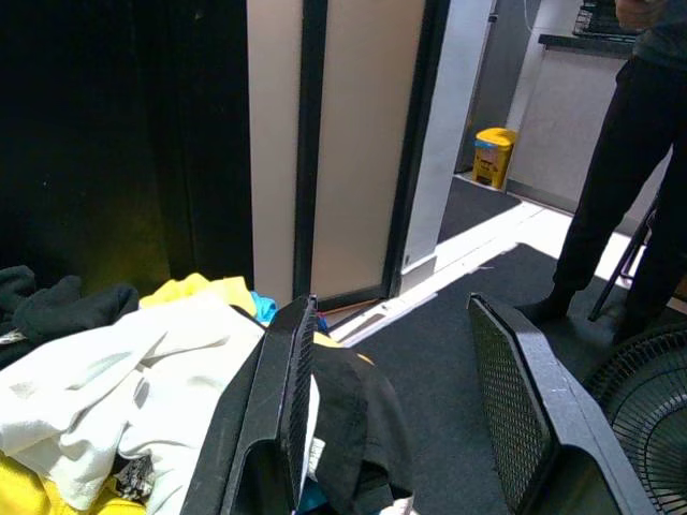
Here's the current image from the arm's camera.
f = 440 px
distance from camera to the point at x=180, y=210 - 50.2cm.
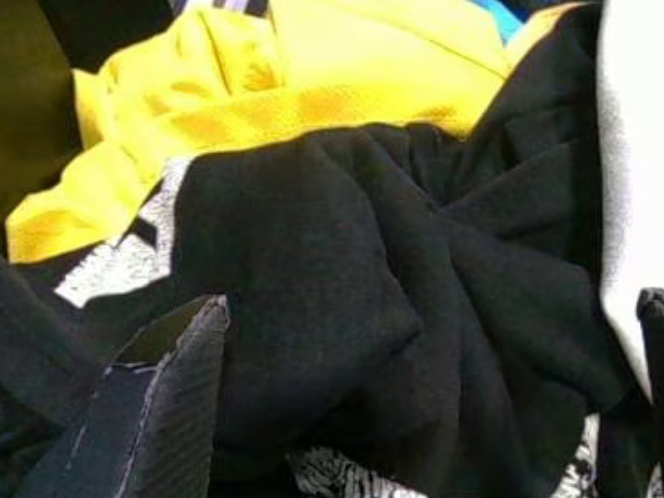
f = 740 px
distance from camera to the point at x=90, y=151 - 27.2cm.
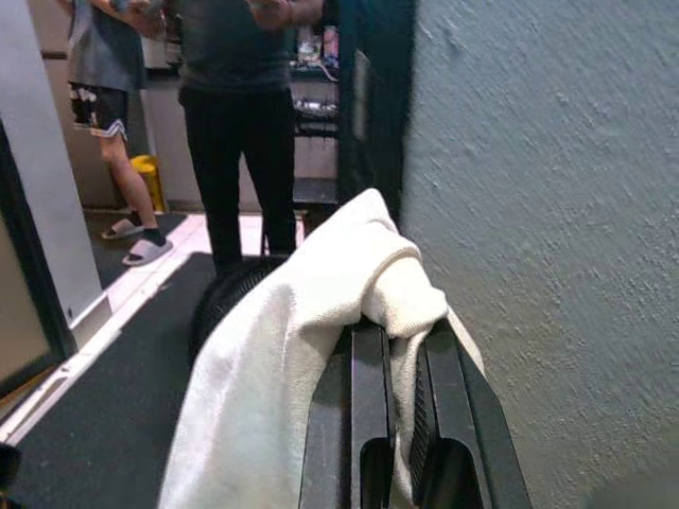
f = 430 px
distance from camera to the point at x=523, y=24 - 17.6cm.
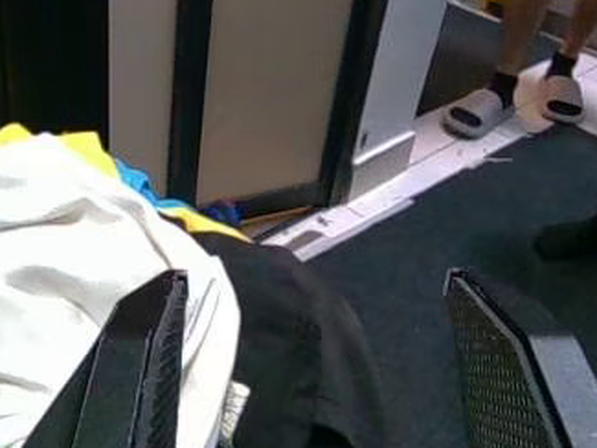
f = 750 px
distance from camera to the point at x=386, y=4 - 119.3cm.
